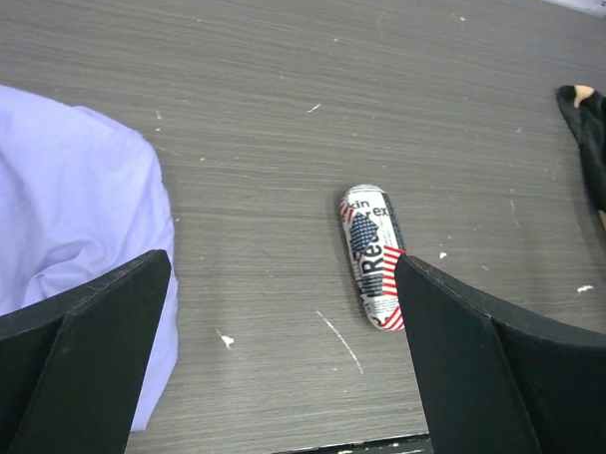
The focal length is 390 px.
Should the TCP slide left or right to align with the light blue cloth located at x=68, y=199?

Horizontally, the light blue cloth located at x=68, y=199 is offset from the gripper to the left.

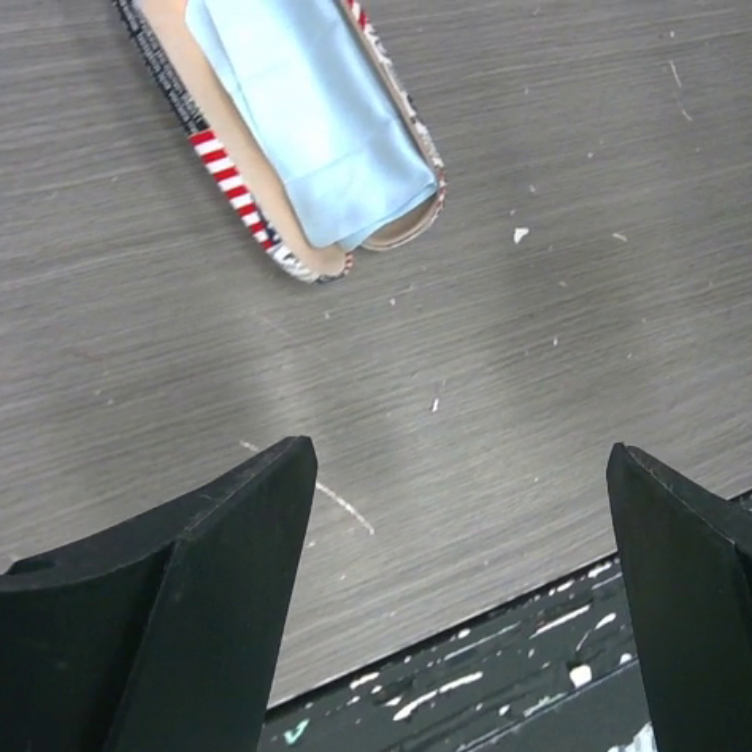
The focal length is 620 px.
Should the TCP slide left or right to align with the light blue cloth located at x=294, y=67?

Horizontally, the light blue cloth located at x=294, y=67 is offset from the gripper to the left.

